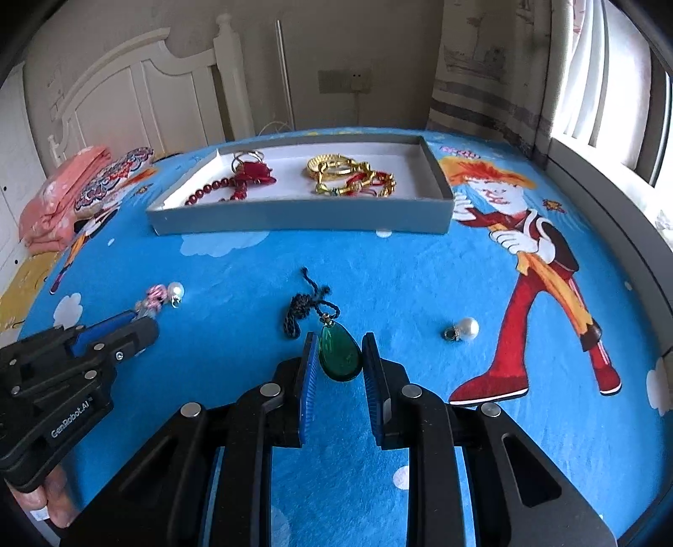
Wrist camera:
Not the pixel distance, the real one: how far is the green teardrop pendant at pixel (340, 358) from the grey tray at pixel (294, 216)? 0.123 m.
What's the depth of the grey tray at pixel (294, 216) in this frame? 0.200 m.
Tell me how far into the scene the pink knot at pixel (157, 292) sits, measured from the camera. 0.163 m.
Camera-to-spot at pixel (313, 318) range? 0.154 m.
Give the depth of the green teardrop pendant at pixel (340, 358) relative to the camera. 0.121 m.
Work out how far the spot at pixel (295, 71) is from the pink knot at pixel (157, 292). 0.886 m.
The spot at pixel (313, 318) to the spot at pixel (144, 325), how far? 0.114 m.
